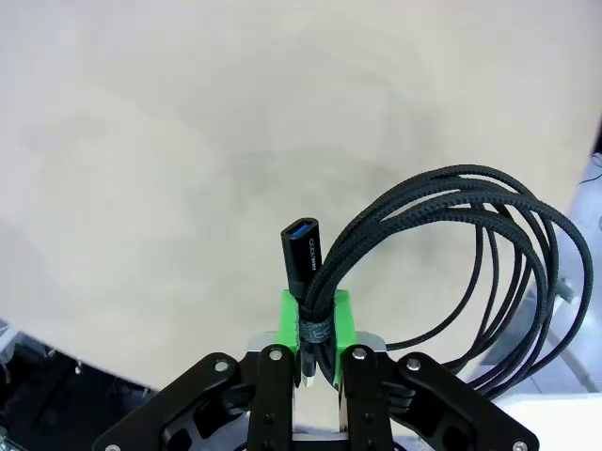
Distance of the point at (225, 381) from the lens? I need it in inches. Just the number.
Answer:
3.6
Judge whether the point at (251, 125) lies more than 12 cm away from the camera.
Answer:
yes
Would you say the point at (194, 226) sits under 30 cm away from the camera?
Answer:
yes
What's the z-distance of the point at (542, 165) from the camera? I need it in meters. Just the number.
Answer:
0.208
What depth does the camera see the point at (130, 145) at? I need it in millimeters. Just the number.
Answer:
205
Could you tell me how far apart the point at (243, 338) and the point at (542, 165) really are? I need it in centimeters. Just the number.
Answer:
27.4
